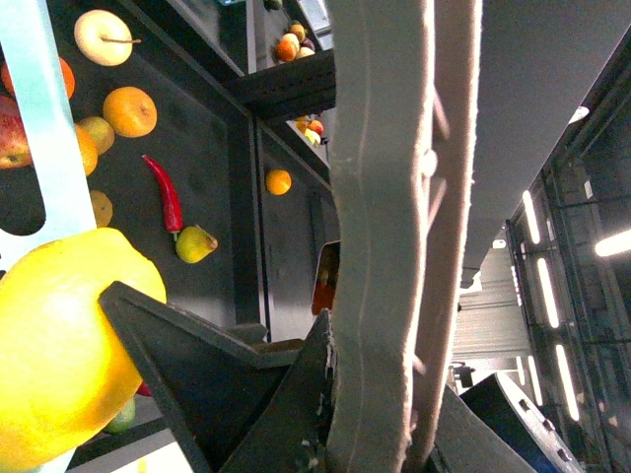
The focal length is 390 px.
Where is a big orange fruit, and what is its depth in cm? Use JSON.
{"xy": [130, 110], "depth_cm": 62.4}
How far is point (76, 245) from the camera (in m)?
0.138
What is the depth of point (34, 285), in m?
0.122
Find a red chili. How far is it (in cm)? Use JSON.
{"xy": [172, 209], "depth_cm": 73.4}
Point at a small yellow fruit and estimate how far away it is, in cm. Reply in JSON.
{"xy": [195, 243], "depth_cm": 74.2}
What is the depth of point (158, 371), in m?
0.112
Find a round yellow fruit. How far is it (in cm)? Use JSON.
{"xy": [69, 374], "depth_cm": 12.1}
